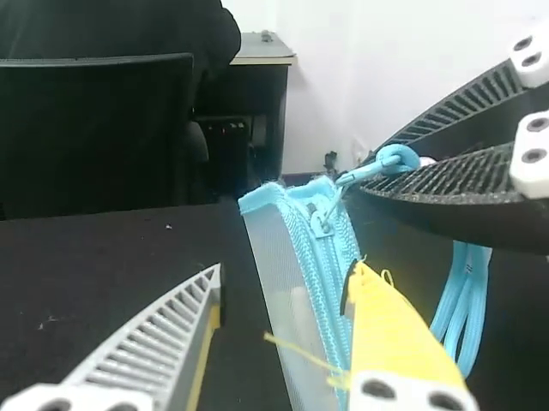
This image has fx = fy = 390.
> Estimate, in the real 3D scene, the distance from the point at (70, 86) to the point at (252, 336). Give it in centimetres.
49.1
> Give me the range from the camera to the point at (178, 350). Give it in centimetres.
8.8
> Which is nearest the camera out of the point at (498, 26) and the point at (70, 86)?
point at (70, 86)
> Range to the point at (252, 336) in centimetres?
39.0
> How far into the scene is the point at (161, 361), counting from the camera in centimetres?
8.4
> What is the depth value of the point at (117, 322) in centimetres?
40.7
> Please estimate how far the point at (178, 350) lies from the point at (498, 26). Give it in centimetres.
104.2
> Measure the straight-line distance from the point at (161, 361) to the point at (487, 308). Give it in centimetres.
44.0
